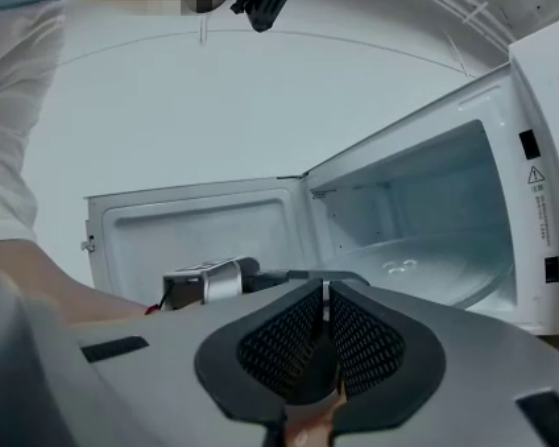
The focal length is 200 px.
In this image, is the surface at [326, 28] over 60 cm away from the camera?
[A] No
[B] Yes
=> B
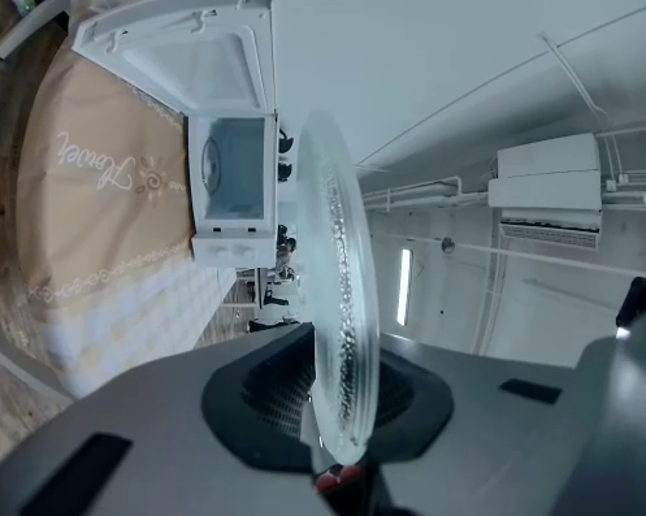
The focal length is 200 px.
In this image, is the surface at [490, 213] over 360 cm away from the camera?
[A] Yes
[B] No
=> B
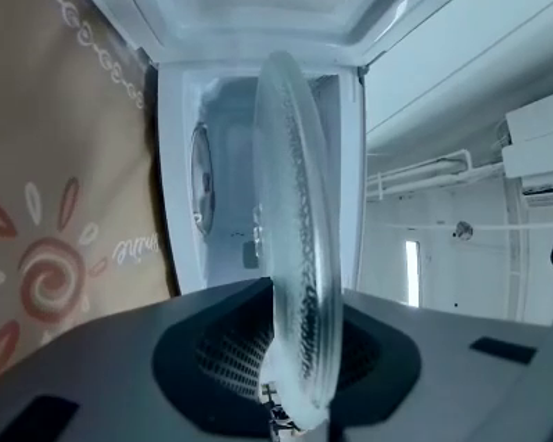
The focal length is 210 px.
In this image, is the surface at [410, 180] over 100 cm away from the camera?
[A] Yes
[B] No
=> A
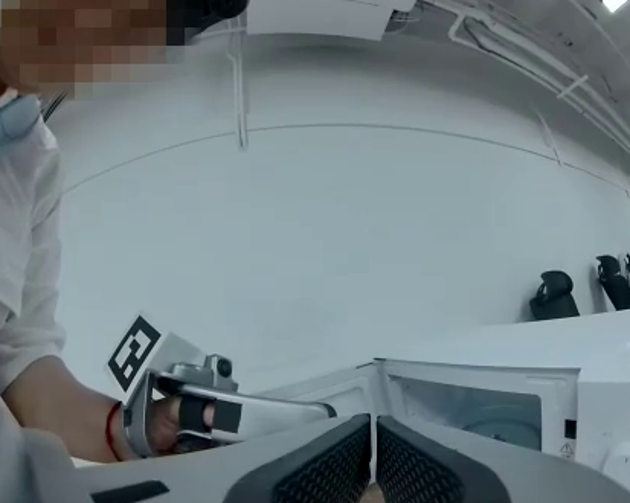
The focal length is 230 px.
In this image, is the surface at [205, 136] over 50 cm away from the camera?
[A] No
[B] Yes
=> B
